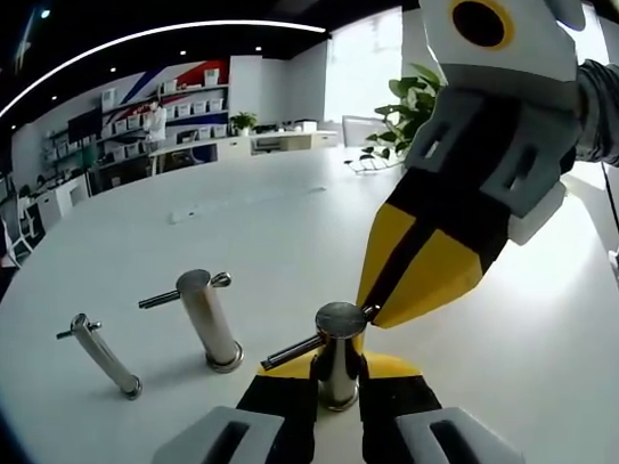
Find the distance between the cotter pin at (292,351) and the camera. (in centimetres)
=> approximately 8.0 centimetres
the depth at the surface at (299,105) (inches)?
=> approximately 186.7 inches
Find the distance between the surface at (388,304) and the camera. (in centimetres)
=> approximately 8.7 centimetres
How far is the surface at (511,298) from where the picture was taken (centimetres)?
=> approximately 16.8 centimetres
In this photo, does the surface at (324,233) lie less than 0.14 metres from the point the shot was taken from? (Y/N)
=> N
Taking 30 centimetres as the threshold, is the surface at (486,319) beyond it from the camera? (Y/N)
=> N
